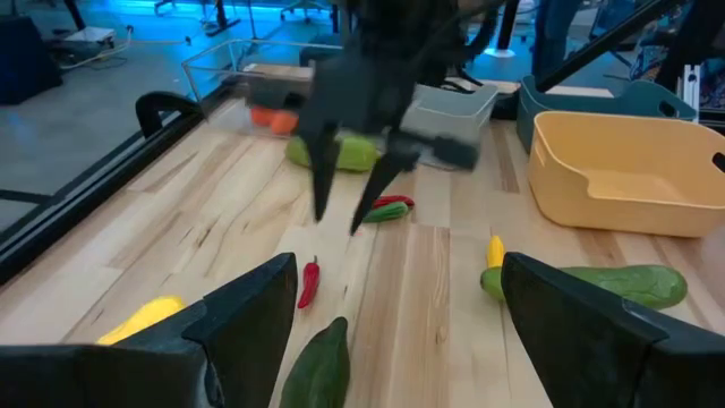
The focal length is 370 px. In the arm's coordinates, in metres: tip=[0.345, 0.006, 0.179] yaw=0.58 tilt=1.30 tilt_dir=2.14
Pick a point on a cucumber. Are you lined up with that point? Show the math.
Cucumber: pixel (648, 283)
Going straight down, the gripper lands: below the image
Offset right in the image: about 0.222 m
Offset up in the image: about 0.126 m
Image right, in the arm's axes = (cos(yaw), sin(yaw)) = (cos(0.58), sin(0.58)) = (0.836, 0.548)
Image up, in the arm's axes = (-sin(yaw), cos(yaw)) = (-0.548, 0.836)
Move = offset right * image right + offset up * image up = 0.222 * (0.836, 0.548) + 0.126 * (-0.548, 0.836) = (0.117, 0.227) m
Target = tip + move = (0.345, 0.006) + (0.117, 0.227) = (0.462, 0.233) m
Length of the move = sqrt(0.117^2 + 0.227^2) = 0.255 m
Lined up (within 0.02 m)? 0.255 >= 0.02, so no
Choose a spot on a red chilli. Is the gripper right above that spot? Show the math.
Red chilli: pixel (310, 272)
Going straight down, the gripper lands: below the image
Offset right in the image: about -0.056 m
Offset up in the image: about 0.165 m
Image right, in the arm's axes = (cos(yaw), sin(yaw)) = (cos(0.58), sin(0.58)) = (0.836, 0.548)
Image up, in the arm's axes = (-sin(yaw), cos(yaw)) = (-0.548, 0.836)
Move = offset right * image right + offset up * image up = -0.056 * (0.836, 0.548) + 0.165 * (-0.548, 0.836) = (-0.137, 0.107) m
Target = tip + move = (0.345, 0.006) + (-0.137, 0.107) = (0.208, 0.113) m
Length of the move = sqrt((-0.137)^2 + 0.107^2) = 0.174 m
Lined up (within 0.02 m)? 0.174 >= 0.02, so no
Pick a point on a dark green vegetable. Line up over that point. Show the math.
Dark green vegetable: pixel (315, 384)
Going straight down, the gripper lands: below the image
Offset right in the image: about -0.039 m
Offset up in the image: about 0.050 m
Image right, in the arm's axes = (cos(yaw), sin(yaw)) = (cos(0.58), sin(0.58)) = (0.836, 0.548)
Image up, in the arm's axes = (-sin(yaw), cos(yaw)) = (-0.548, 0.836)
Move = offset right * image right + offset up * image up = -0.039 * (0.836, 0.548) + 0.050 * (-0.548, 0.836) = (-0.060, 0.020) m
Target = tip + move = (0.345, 0.006) + (-0.060, 0.020) = (0.285, 0.026) m
Length of the move = sqrt((-0.060)^2 + 0.020^2) = 0.063 m
Lined up already (within 0.02 m)? 0.063 >= 0.02, so no
